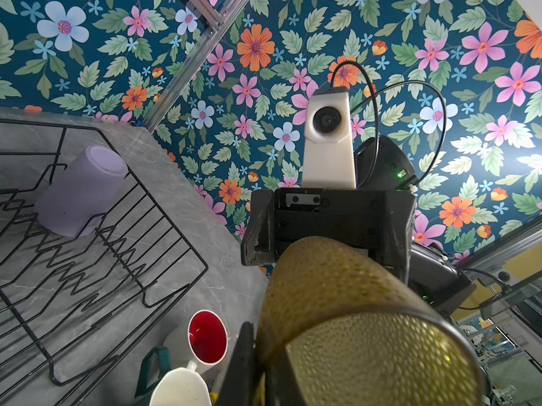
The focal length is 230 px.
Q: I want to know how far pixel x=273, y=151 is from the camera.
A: 76.4 cm
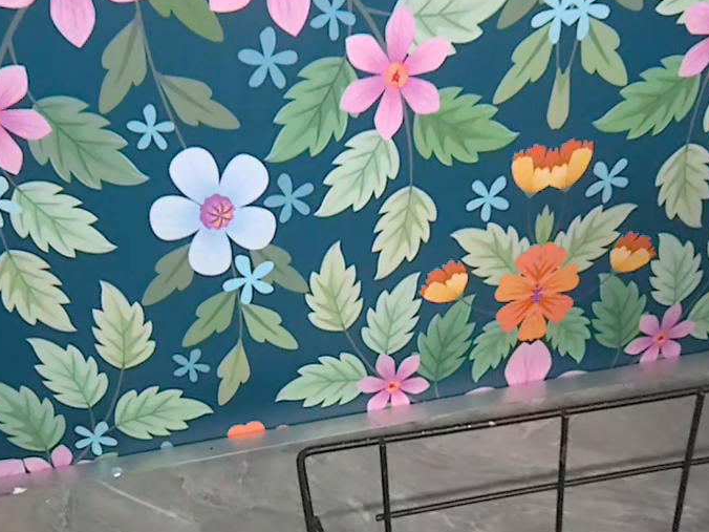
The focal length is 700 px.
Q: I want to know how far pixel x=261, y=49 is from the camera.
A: 46.5 cm
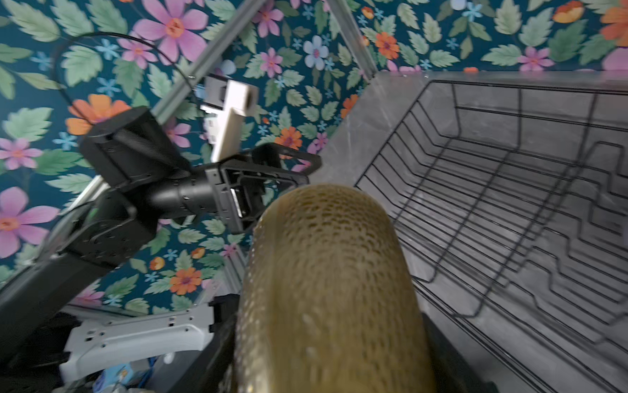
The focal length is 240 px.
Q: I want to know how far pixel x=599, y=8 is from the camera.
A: 34.1 cm
